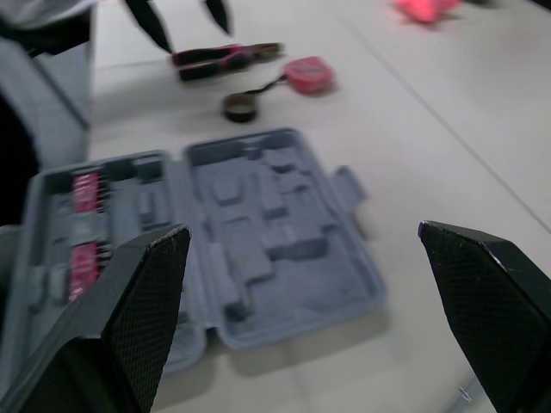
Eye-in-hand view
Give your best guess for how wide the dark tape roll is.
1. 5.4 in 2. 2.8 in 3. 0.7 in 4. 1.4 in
4. 1.4 in
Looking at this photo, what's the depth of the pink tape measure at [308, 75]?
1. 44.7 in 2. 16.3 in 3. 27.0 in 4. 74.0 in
2. 16.3 in
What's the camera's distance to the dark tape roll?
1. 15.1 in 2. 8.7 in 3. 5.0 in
1. 15.1 in
